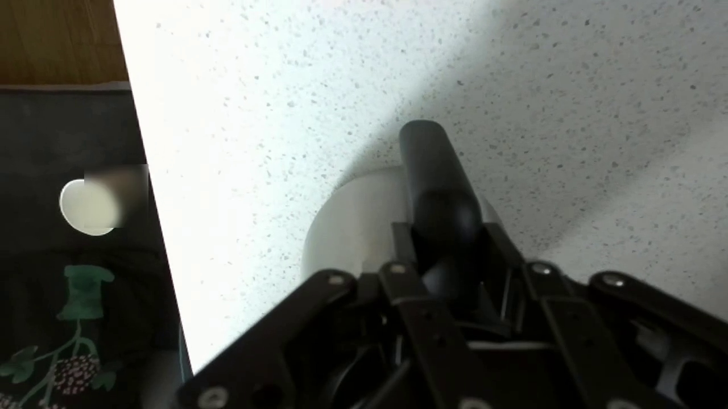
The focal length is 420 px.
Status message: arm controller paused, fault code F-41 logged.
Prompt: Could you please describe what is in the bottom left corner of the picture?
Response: It is dark fabric with a pattern of green leaves and pinkish flowers or berries.

Prompt: Looking from the camera, how much further away is the spot at <91, 207> than the surface at <638, 201>? [cm]
Response: Close to 30.3 cm.

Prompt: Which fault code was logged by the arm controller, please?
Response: F-41

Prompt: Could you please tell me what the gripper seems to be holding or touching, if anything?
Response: Apparently a dark, round-ended cylindrical object

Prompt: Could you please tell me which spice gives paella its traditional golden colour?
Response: Saffron

Prompt: How far does the camera sit from the surface at <209, 162>? [cm]
Response: I'd estimate 31.2 cm.

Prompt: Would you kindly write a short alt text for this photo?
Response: A black gripper is seen from above over a speckled white surface.

